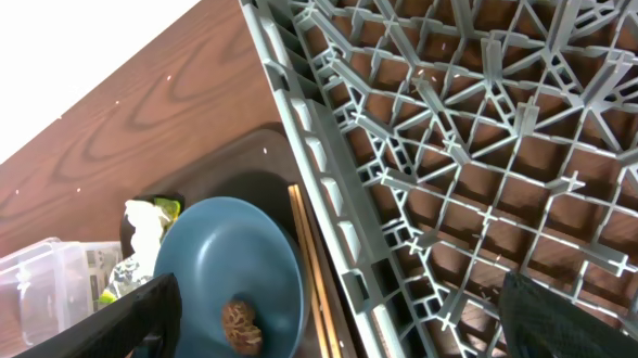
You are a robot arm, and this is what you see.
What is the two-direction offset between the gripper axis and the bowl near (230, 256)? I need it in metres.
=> Move the gripper 0.136 metres left and 0.189 metres down.
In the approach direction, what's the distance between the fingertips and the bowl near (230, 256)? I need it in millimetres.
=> Roughly 265 millimetres ahead of the tips.
